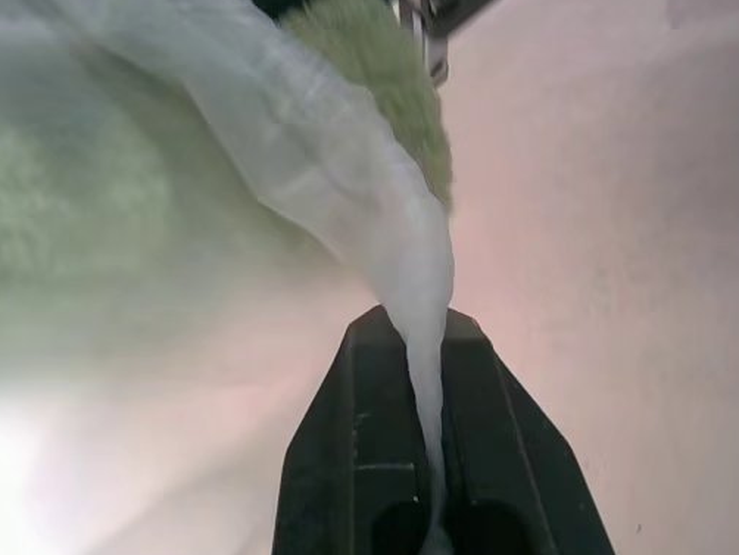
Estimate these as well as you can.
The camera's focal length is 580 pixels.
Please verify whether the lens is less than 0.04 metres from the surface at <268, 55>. No
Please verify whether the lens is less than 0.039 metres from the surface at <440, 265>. No
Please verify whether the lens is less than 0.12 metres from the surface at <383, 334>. Yes
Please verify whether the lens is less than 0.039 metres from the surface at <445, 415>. No
